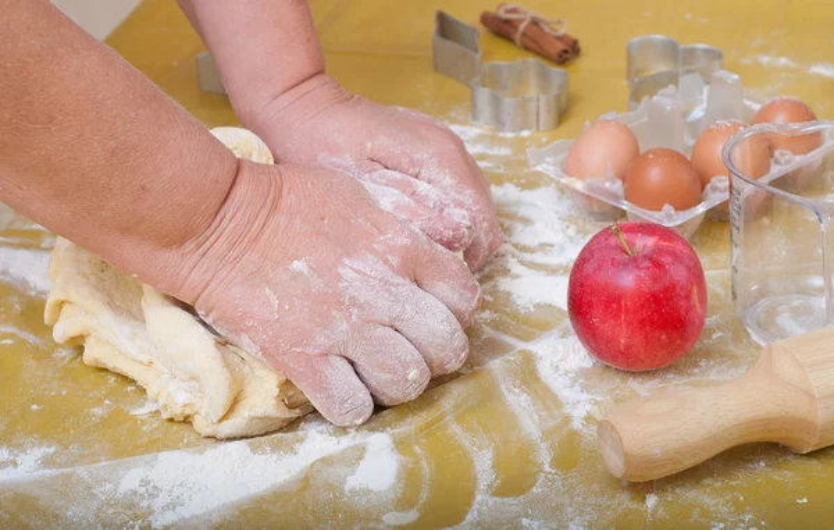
### Of the raw dough ball near 168,342 and the egg carton, which lies nearer to the camera?
The raw dough ball.

### In this picture, how far from the camera is the brown egg near 742,153? Don't use digits.
Thirty-four inches.

### Could you estimate how far pixel 134,120 is from the camera? Don't use digits.
Twenty-nine inches.

### I need to know: is pixel 344,45 nearer the camera than the red apple is?
No.

### Find the depth of pixel 168,166. Don't use digits.
Thirty inches.

### Between the brown egg near 742,153 and the egg carton near 660,131, what's the distance? Don't use digits.
Five inches.

### For this image, determine the depth of pixel 388,397. Don't use digits.
Thirty-one inches.

